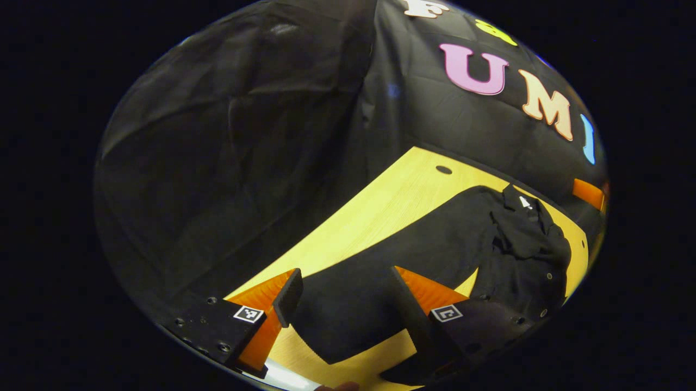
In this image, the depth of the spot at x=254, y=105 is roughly 26.0 cm.
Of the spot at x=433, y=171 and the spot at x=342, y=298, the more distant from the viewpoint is the spot at x=433, y=171.
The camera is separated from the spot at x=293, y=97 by 34.3 cm.
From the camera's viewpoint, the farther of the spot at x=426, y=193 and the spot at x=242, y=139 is the spot at x=426, y=193.
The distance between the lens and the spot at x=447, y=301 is 7.2 cm.
